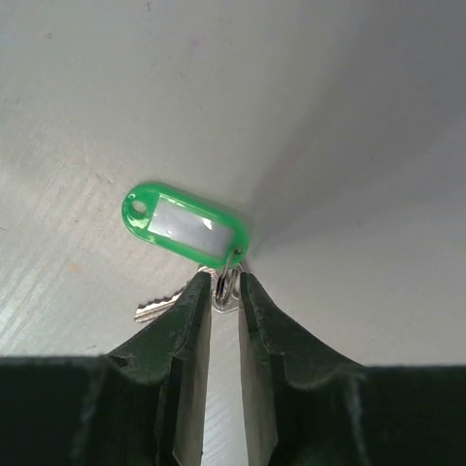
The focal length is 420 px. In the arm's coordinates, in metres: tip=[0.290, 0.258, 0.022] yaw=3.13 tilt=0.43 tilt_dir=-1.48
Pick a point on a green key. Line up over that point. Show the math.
Green key: pixel (188, 218)
Spot straight below the gripper: (225, 261)
Offset right in the image ≈ -0.013 m
Offset up in the image ≈ 0.018 m
Image right, in the arm's axes = (cos(yaw), sin(yaw)) = (cos(3.13), sin(3.13)) = (-1.000, 0.012)
Image up, in the arm's axes = (-sin(yaw), cos(yaw)) = (-0.012, -1.000)
Move = offset right × image right + offset up × image up = -0.013 × (-1.000, 0.012) + 0.018 × (-0.012, -1.000) = (0.013, -0.018) m
Goal = tip + move = (0.290, 0.258) + (0.013, -0.018) = (0.303, 0.240) m
Distance to move = √(0.013² + (-0.018)²) = 0.022 m
Lined up before moving (within 0.02 m)? 0.022 ≥ 0.02, so no
